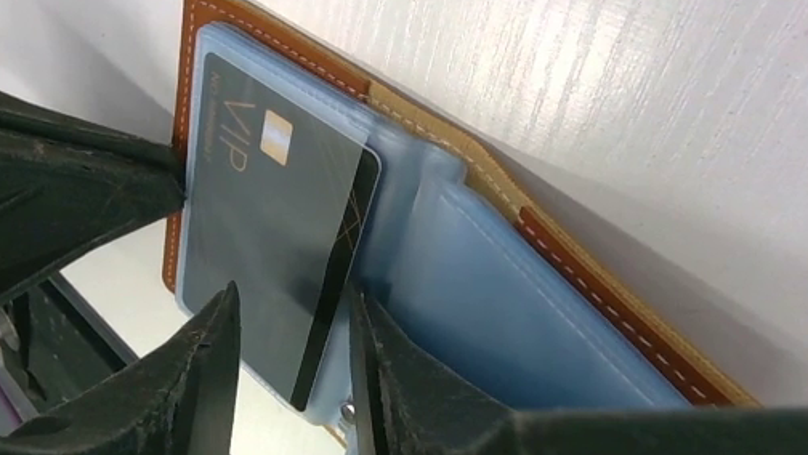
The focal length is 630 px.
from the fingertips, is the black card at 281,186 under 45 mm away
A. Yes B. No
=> A.
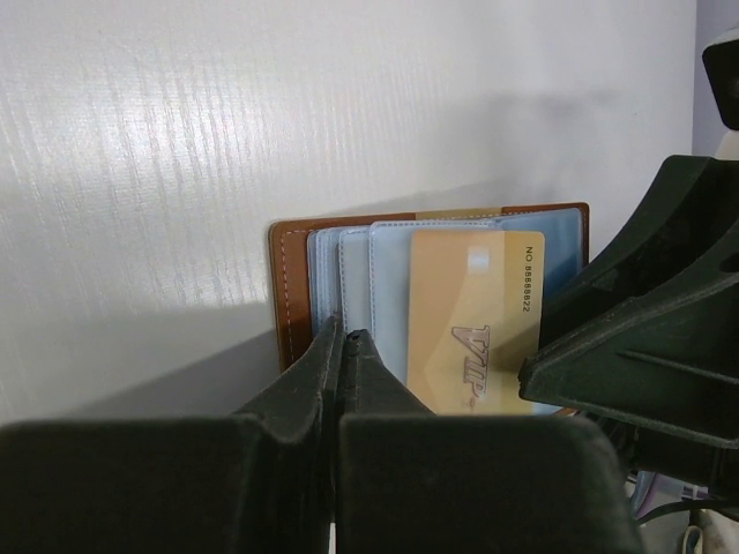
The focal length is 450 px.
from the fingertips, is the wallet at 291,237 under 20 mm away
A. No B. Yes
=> A.
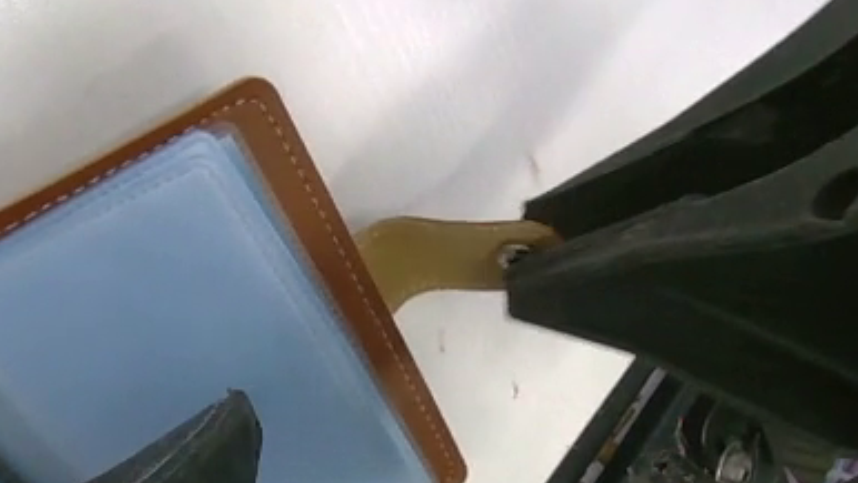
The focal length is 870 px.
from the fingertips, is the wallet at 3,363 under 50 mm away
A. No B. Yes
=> A.
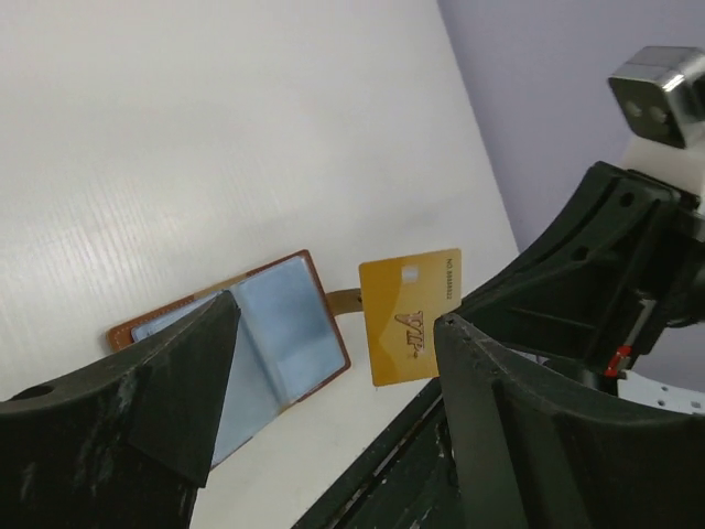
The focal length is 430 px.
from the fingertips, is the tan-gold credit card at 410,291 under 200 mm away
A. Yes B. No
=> A.
